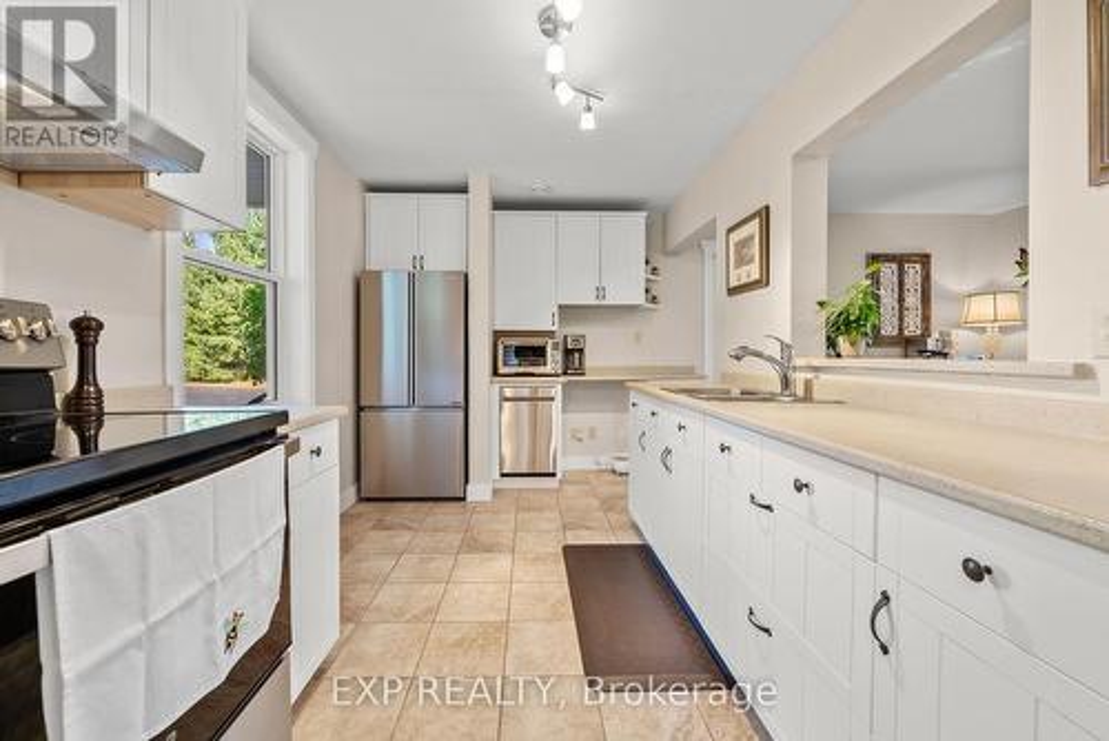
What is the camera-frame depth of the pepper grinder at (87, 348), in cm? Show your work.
Edges: (84, 312), (84, 416)
Actual size across the view ≈ 25.7 cm
Apparent size = 416 - 312 = 104 px
Focal length ≈ 540 px
Depth = focal length × actual size / apparent size = 540 × 25.7 / 104 = 133.4 cm
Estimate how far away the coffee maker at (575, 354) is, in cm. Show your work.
Edges: (574, 333), (573, 375)
Actual size across the view ≈ 38.1 cm
Apparent size = √((574 - 573)² + (375 - 333)²) = 42 px
Depth = focal length × actual size / apparent size = 540 × 38.1 / 42 = 489.9 cm
